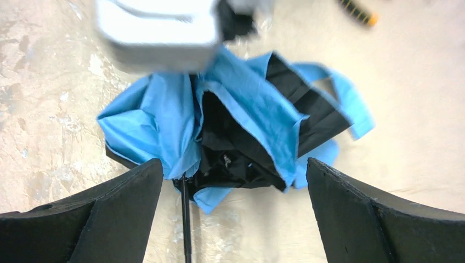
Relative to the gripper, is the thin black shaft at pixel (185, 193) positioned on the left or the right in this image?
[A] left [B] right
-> [A] left
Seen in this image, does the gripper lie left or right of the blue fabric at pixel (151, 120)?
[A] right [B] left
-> [A] right
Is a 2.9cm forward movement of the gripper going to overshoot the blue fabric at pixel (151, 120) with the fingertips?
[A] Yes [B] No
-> [B] No
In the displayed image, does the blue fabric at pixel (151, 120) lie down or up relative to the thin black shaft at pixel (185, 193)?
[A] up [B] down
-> [A] up
